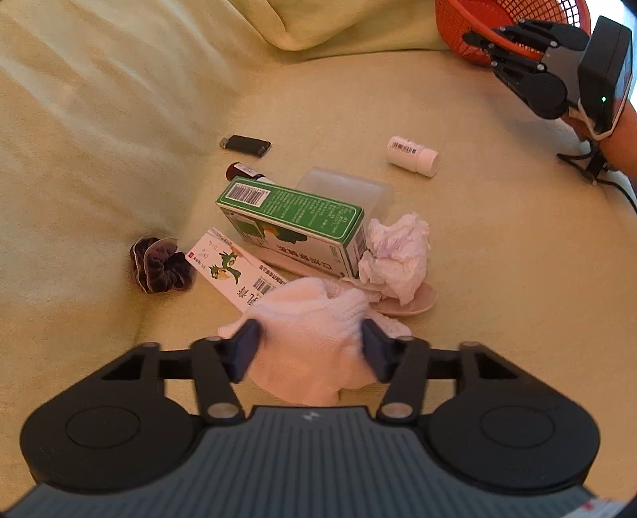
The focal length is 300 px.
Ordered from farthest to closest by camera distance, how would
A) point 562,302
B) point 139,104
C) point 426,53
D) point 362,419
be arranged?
point 426,53 > point 139,104 > point 562,302 > point 362,419

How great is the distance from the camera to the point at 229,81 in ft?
1.24

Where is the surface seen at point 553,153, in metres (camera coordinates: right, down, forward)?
(0.250, -0.103, 0.217)

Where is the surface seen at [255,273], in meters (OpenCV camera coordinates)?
(-0.040, 0.015, 0.215)

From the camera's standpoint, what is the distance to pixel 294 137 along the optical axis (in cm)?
32.5

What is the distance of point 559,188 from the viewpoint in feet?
0.65

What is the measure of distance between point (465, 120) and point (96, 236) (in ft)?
1.24

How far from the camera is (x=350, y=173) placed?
0.27 m

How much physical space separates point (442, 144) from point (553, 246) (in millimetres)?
147

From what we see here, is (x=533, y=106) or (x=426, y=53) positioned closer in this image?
(x=533, y=106)

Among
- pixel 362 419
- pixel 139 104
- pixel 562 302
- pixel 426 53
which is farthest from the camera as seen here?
pixel 426 53

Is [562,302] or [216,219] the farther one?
[216,219]

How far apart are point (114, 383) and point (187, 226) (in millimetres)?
264

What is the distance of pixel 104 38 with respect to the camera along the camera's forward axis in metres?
0.17

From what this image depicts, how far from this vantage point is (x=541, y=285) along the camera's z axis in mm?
171

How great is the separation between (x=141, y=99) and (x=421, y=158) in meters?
0.27

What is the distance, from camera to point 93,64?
0.17 m

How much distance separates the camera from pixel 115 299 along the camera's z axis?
0.21 m

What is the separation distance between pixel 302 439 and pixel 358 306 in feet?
0.32

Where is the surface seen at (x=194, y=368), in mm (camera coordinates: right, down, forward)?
(-34, 34, 79)

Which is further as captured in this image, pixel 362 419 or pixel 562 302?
pixel 562 302

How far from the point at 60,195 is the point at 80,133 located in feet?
0.18

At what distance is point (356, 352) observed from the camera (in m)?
0.13
